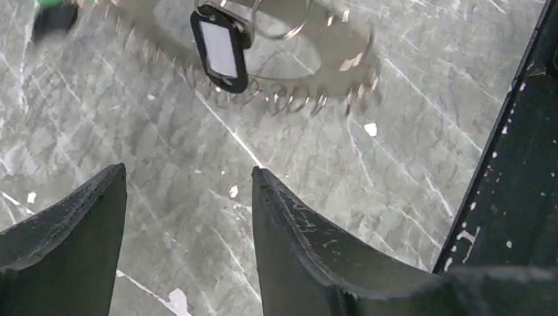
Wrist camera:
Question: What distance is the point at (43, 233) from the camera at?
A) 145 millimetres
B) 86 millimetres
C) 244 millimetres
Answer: B

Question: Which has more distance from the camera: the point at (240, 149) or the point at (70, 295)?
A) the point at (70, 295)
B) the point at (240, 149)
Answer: B

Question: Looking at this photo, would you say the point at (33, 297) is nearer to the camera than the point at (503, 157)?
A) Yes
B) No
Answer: A

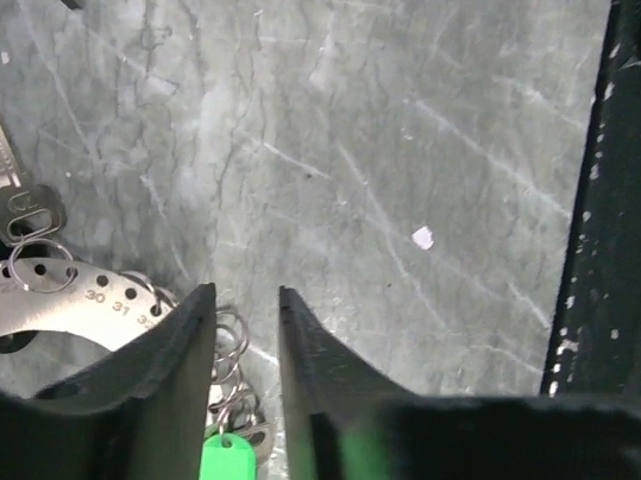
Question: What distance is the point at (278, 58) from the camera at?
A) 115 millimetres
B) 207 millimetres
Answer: B

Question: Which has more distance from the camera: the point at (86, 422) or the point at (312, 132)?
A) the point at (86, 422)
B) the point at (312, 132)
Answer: B

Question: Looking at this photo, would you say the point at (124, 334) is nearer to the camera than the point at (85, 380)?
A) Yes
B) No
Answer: B

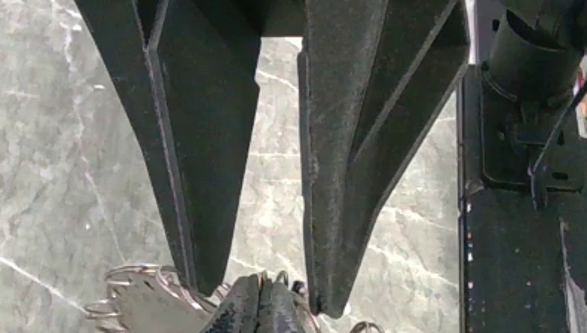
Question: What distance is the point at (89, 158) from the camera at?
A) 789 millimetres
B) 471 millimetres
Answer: B

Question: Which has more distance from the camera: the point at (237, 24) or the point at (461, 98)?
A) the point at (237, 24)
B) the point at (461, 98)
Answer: B

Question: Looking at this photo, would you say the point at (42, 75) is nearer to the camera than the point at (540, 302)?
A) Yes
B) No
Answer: B

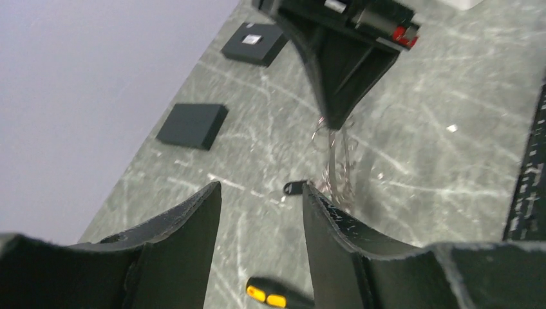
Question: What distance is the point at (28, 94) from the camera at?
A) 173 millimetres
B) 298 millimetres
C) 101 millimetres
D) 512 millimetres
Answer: D

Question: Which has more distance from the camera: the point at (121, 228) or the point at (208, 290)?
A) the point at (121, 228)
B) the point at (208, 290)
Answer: A

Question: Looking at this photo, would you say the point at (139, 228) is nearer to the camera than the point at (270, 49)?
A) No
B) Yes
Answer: B

